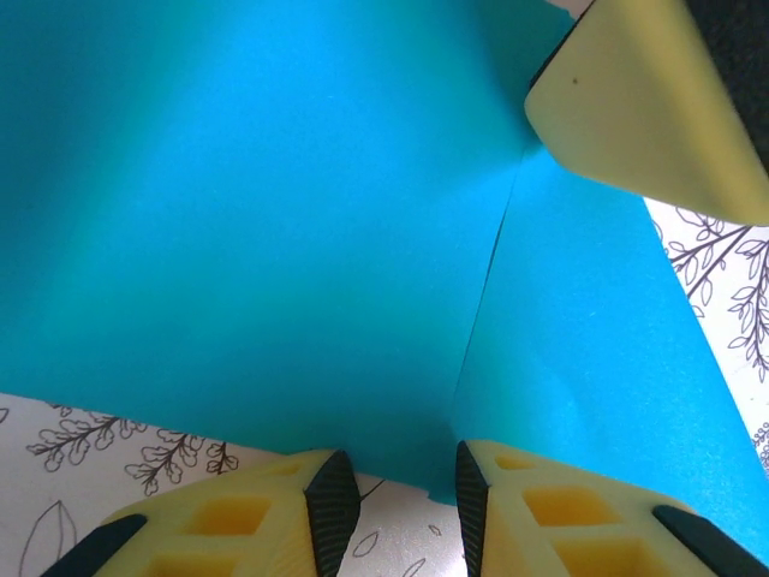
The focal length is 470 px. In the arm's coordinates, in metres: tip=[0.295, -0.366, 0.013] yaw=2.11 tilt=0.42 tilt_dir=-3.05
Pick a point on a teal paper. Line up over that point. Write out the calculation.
Teal paper: at (257, 198)
Going straight down, the gripper lands at: (397, 460)
Error right in the picture ≈ -0.025 m
Error up in the picture ≈ 0.051 m
Picture right, in the arm's axes = (cos(yaw), sin(yaw)) = (cos(2.11), sin(2.11)) = (-0.513, 0.858)
Picture up, in the arm's axes = (-sin(yaw), cos(yaw)) = (-0.858, -0.513)
Move = error right × picture right + error up × picture up = -0.025 × (-0.513, 0.858) + 0.051 × (-0.858, -0.513) = (-0.031, -0.048) m
Target = tip + move = (0.295, -0.366) + (-0.031, -0.048) = (0.264, -0.414) m
Distance to move = √((-0.031)² + (-0.048)²) = 0.057 m
Already lined up (within 0.02 m)? 0.057 ≥ 0.02, so no
